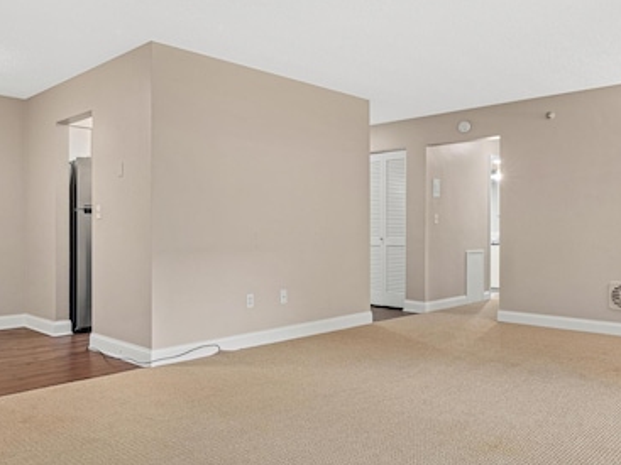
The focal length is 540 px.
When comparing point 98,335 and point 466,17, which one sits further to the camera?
point 98,335

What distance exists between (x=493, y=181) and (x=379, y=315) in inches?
163

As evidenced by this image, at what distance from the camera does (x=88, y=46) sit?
401cm

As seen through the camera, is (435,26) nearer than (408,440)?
No

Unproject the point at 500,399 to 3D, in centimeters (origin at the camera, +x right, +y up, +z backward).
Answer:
(111, -100, -332)

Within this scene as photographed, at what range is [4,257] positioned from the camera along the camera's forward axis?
5.47 m

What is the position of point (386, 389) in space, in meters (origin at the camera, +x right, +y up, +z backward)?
(0.47, -1.00, -3.47)

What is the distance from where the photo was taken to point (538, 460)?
8.02 ft

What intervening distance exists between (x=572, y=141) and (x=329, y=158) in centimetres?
252

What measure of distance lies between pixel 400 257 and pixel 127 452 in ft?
17.5

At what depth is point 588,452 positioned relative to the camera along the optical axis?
2.56 meters

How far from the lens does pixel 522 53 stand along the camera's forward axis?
451cm

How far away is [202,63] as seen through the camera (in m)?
4.29

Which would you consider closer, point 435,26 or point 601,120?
point 435,26

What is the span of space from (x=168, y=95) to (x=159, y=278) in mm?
1407

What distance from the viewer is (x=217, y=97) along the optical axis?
14.5 ft

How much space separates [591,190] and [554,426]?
139 inches

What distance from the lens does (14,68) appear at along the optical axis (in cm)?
451

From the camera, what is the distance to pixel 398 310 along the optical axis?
23.5 ft

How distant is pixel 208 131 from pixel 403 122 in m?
3.57

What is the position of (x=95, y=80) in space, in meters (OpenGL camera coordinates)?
(-1.90, 1.34, -4.58)

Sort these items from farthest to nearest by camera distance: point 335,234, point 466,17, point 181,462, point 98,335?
point 335,234 > point 98,335 > point 466,17 > point 181,462

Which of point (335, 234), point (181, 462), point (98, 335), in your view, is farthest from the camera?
point (335, 234)
